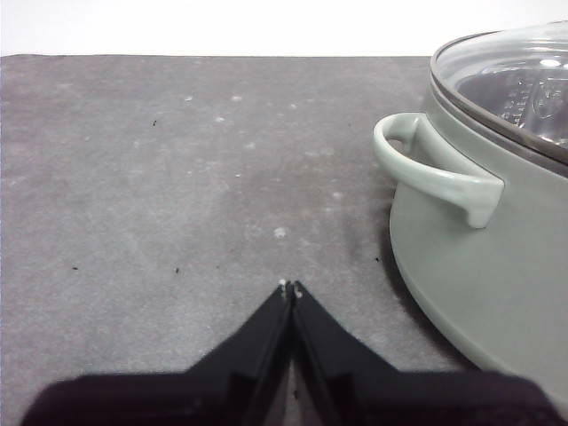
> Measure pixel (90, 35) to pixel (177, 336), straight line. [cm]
Around 65.0 cm.
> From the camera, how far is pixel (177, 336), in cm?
Around 25.1 cm.
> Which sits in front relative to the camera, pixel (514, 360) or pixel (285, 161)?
Pixel (514, 360).
